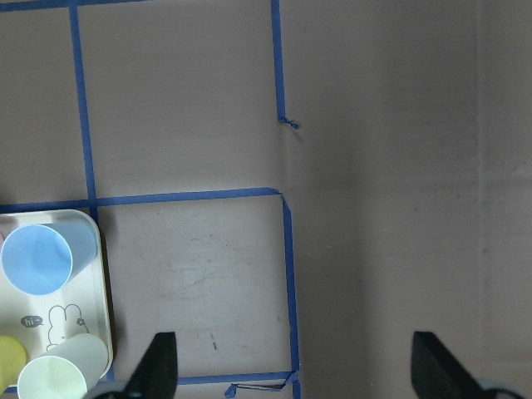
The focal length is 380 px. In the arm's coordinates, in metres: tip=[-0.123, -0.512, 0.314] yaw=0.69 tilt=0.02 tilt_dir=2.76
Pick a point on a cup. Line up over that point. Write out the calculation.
Cup: at (69, 377)
Spot straight below the gripper: (281, 226)
Error right in the image ≈ -0.257 m
Error up in the image ≈ -0.179 m
Image right, in the arm's axes = (cos(yaw), sin(yaw)) = (cos(0.69), sin(0.69)) = (0.771, 0.637)
Image up, in the arm's axes = (-sin(yaw), cos(yaw)) = (-0.637, 0.771)
Move = error right × image right + error up × image up = -0.257 × (0.771, 0.637) + (-0.179) × (-0.637, 0.771) = (-0.084, -0.302) m
New position = tip + move = (-0.123, -0.512) + (-0.084, -0.302) = (-0.207, -0.814) m
Distance to move = √((-0.084)² + (-0.302)²) = 0.313 m
Already lined up (within 0.02 m)? 0.313 ≥ 0.02, so no
